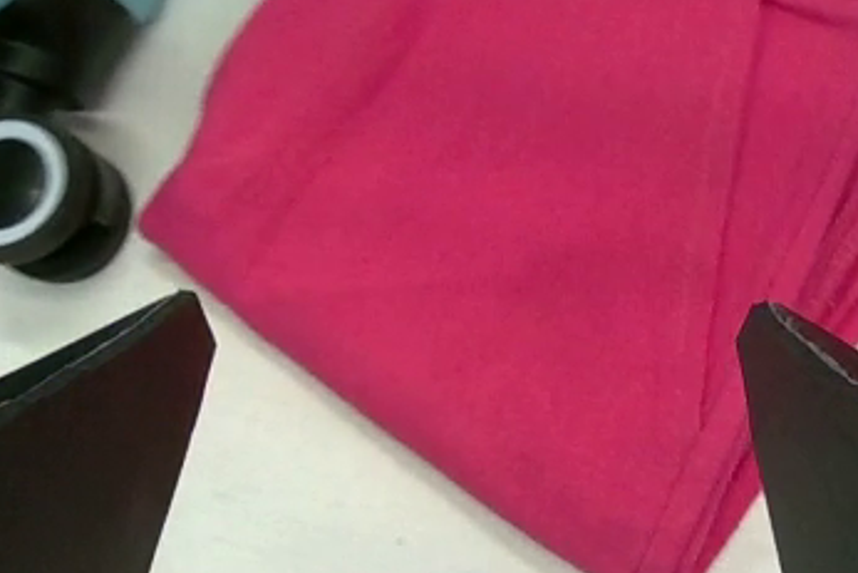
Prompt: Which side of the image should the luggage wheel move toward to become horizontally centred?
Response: right

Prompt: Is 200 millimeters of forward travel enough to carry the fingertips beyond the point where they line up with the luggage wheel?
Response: yep

